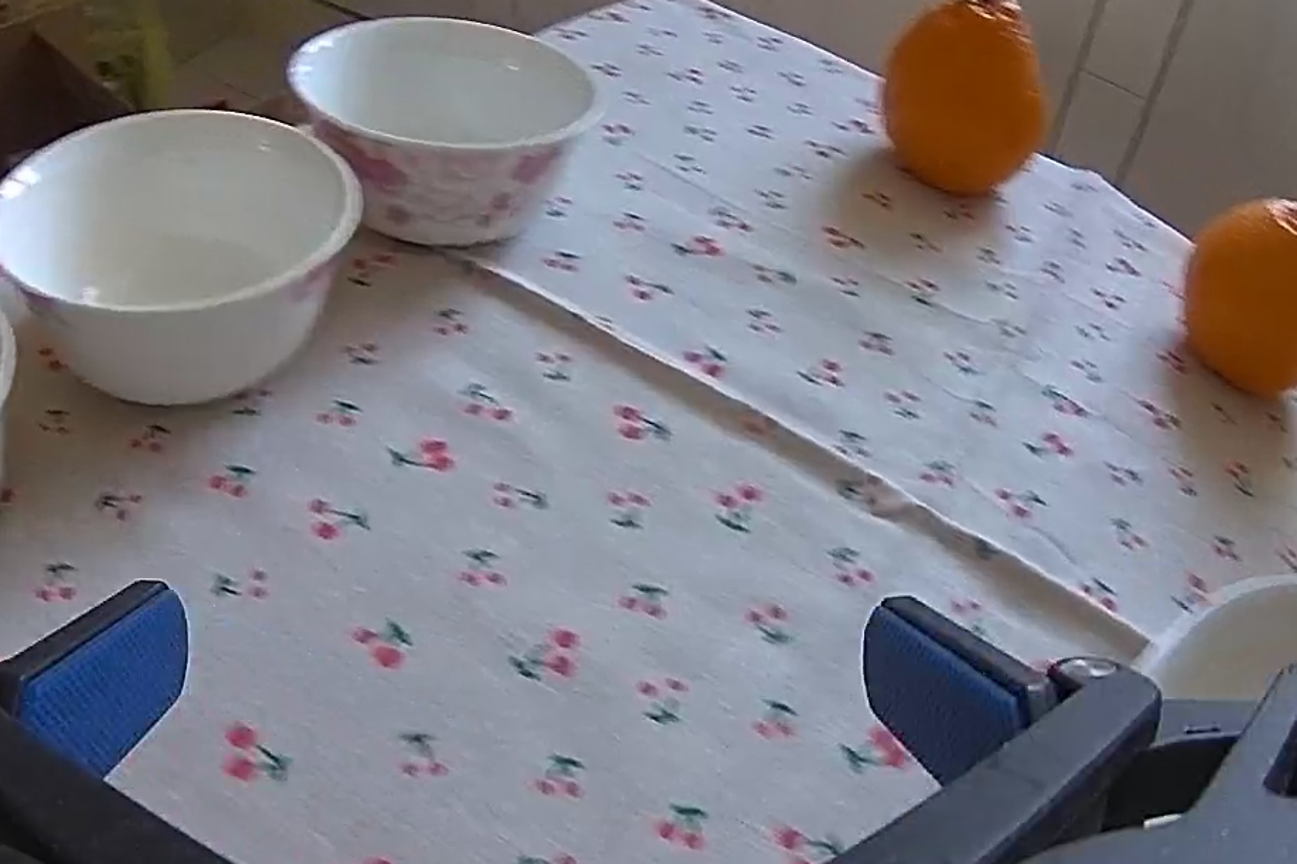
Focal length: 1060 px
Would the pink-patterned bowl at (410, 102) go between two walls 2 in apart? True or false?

false

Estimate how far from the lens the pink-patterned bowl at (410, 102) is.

The pink-patterned bowl at (410, 102) sits about 41 cm away.

